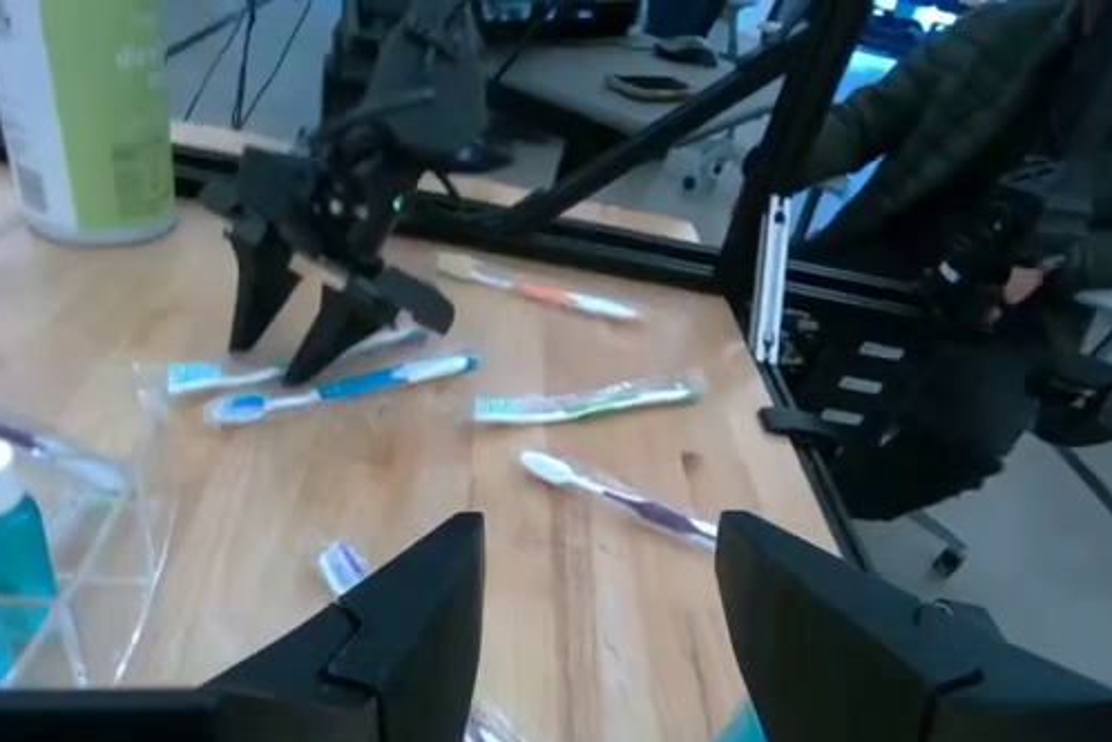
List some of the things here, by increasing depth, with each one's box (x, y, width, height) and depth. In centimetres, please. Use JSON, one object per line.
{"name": "toothbrush", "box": [520, 451, 197, 97], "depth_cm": 43.3}
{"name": "toothbrush", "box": [473, 384, 226, 41], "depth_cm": 46.8}

